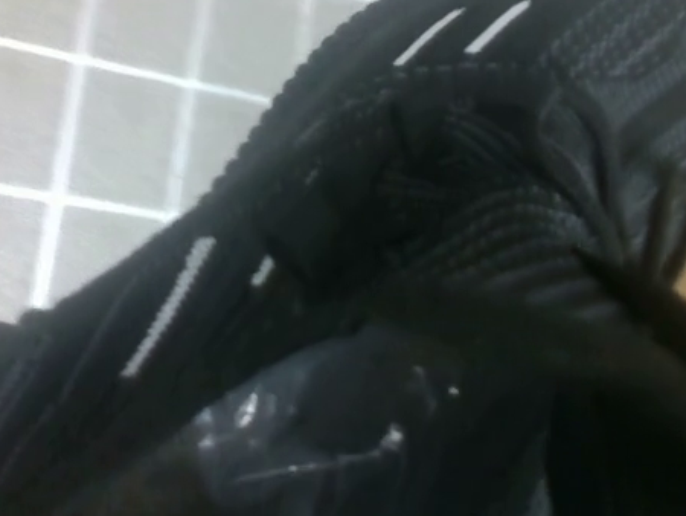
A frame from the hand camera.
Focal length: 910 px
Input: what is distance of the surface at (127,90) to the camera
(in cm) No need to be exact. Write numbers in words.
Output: Thirty-one centimetres.
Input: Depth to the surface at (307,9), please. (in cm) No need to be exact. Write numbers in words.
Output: Thirty-four centimetres.
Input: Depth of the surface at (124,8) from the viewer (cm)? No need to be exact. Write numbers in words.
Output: Thirty-one centimetres.
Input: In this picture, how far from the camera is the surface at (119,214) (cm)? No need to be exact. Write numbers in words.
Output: Thirty-one centimetres.
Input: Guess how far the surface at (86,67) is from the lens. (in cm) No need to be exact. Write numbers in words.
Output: Thirty centimetres.
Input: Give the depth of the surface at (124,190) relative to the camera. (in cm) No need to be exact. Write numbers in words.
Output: Thirty-one centimetres.
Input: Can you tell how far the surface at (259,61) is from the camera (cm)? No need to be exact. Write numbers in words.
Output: Thirty-three centimetres.
